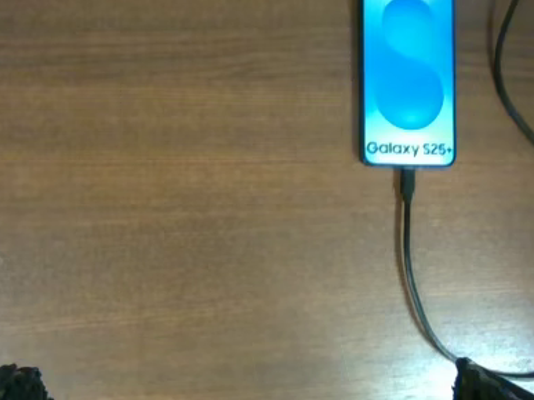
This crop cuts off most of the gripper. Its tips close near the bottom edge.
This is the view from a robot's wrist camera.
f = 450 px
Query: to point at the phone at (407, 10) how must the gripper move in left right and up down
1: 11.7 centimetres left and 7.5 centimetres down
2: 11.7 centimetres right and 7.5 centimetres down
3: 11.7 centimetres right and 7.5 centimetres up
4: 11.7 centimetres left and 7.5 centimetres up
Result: 3
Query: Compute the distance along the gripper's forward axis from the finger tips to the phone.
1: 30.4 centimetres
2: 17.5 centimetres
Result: 1
